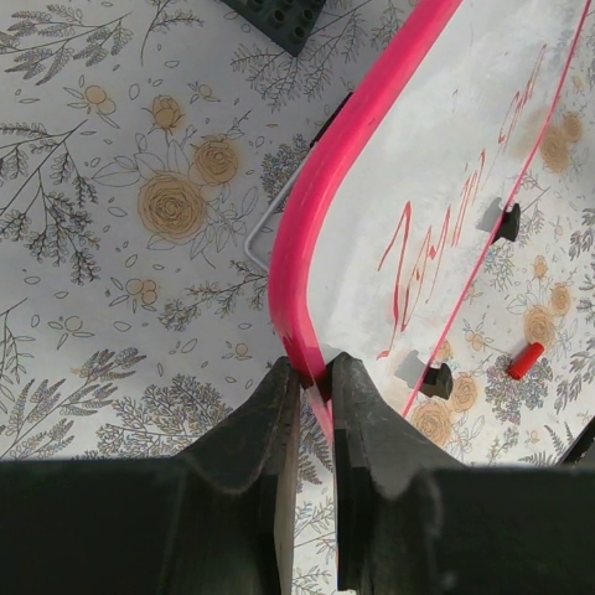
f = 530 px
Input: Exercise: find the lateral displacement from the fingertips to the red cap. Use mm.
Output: 170 millimetres right
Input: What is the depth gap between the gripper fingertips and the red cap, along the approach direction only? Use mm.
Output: approximately 171 millimetres
